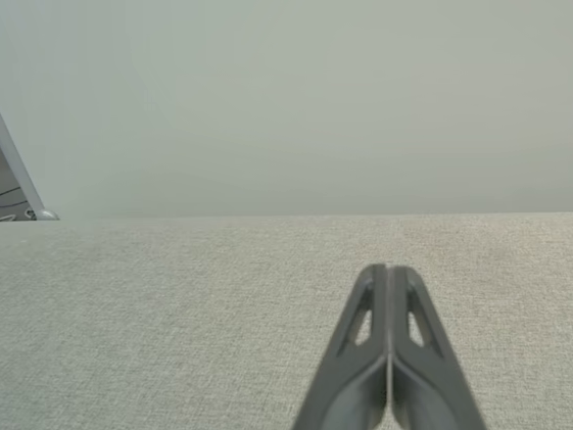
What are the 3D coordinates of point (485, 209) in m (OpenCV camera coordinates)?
(0.268, -0.007, 0.645)

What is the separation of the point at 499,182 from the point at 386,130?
16.3 centimetres

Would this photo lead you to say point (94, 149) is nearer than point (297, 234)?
No

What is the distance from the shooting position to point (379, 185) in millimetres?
689

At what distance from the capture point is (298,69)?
0.655 metres

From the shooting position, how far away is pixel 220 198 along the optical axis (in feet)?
2.652

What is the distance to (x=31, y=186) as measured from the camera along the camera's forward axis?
95.0 cm

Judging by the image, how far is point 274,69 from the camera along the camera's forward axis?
26.33 inches

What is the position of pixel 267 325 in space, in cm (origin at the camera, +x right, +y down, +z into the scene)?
(-1.2, 7.2, 33.3)

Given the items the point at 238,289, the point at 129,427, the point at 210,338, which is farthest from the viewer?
the point at 238,289

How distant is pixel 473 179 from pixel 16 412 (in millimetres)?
536

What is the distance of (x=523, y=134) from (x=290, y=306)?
40.2cm

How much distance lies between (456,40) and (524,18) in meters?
0.077

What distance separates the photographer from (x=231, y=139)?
74.7 centimetres

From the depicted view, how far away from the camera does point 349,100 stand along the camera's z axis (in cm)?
64.9

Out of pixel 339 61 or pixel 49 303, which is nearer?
pixel 49 303

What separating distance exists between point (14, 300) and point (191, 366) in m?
0.192

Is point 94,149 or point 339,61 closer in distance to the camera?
point 339,61

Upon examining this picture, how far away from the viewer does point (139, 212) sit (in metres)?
0.886

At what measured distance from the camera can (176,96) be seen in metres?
0.746

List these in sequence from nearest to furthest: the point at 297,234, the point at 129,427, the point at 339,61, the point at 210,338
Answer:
the point at 129,427, the point at 210,338, the point at 297,234, the point at 339,61

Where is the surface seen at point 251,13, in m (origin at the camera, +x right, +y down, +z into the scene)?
(-0.040, -0.249, 0.644)

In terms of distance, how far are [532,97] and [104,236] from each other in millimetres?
491
